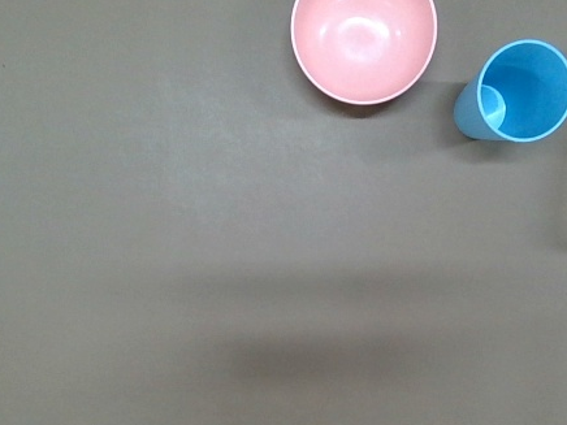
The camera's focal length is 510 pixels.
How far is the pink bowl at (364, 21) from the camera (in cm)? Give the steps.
Actual span ≈ 13.7 cm
Edge pixels: (291, 30), (436, 30)
Apparent span = 436 − 291 = 145 px
Depth = focal length × actual span / apparent span = 510 × 13.7 / 145 = 48.2 cm
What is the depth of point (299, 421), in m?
0.574
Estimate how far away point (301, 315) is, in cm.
55.6
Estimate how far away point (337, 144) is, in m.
0.530
